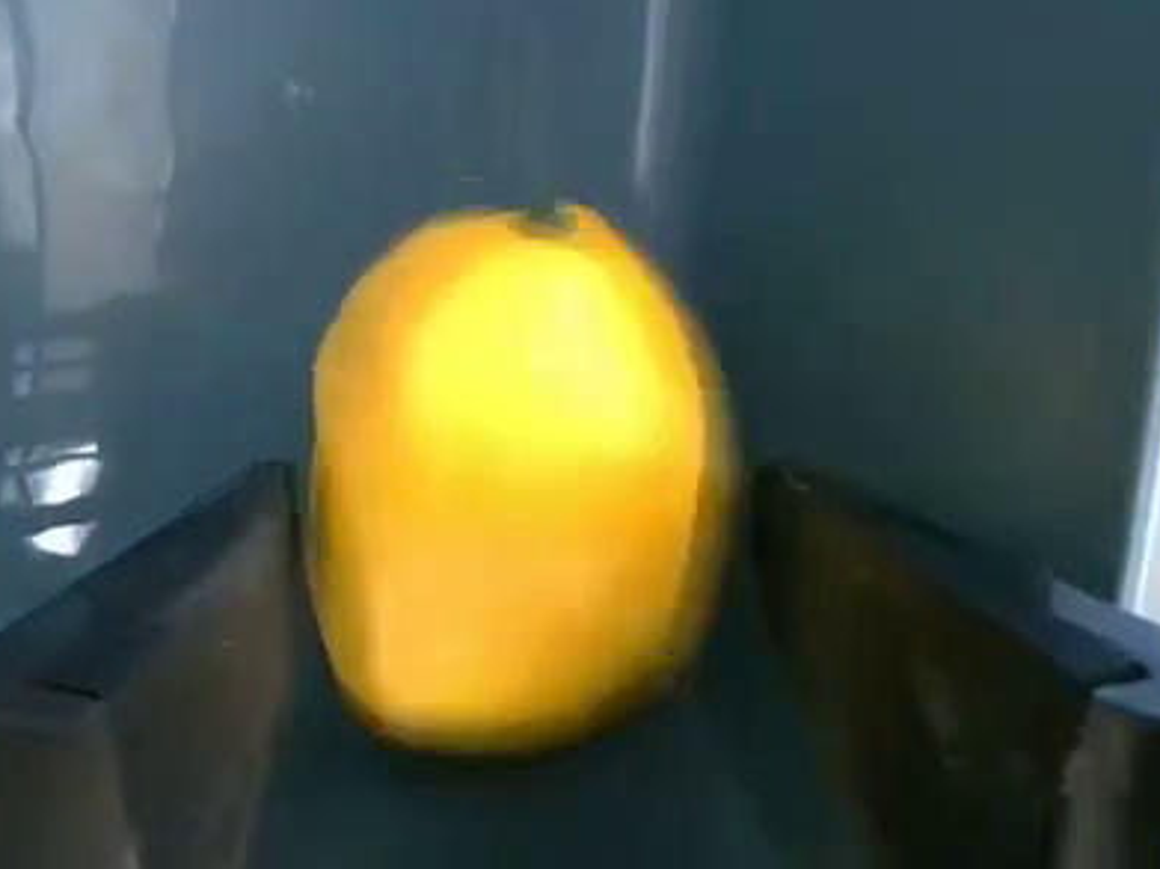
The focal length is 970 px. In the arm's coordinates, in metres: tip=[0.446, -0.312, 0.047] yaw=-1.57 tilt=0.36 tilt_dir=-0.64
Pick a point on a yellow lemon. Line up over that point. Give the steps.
Yellow lemon: pixel (520, 481)
Spot straight below the gripper: (549, 504)
Error right in the picture ≈ -0.006 m
Error up in the picture ≈ 0.005 m
Picture right, in the arm's axes = (cos(yaw), sin(yaw)) = (cos(-1.57), sin(-1.57)) = (0.001, -1.000)
Picture up, in the arm's axes = (-sin(yaw), cos(yaw)) = (1.000, 0.001)
Move = error right · picture right + error up · picture up = -0.006 · (0.001, -1.000) + 0.005 · (1.000, 0.001) = (0.005, 0.006) m
Target = tip + move = (0.446, -0.312) + (0.005, 0.006) = (0.451, -0.306) m
Distance to move = √(0.005² + 0.006²) = 0.008 m
Lined up before moving (within 0.02 m)? 0.008 < 0.02, so yes
